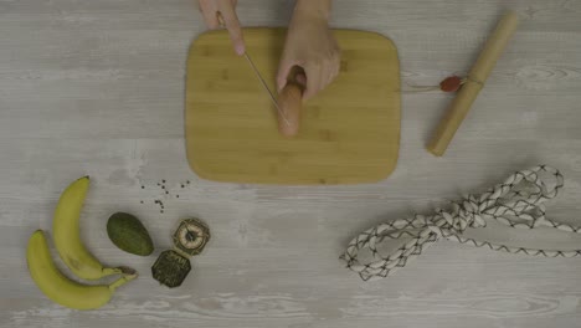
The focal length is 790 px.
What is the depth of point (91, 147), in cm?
138.7
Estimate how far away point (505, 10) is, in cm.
140.1
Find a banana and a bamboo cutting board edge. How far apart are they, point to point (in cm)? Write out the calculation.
Banana: at (62, 282), depth: about 134.5 cm
Bamboo cutting board edge: at (291, 179), depth: about 135.2 cm
Offset in the image plane: about 42.7 cm
Depth offset = 135.2 - 134.5 = 0.7 cm
Total distance = sqrt(offset in the image plane^2 + depth offset^2) = sqrt(42.7^2 + 0.7^2) = 42.7 cm
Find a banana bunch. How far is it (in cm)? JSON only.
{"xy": [71, 257], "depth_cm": 133.6}
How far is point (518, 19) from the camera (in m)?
1.397
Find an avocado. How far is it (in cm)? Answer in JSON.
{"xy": [129, 234], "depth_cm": 133.7}
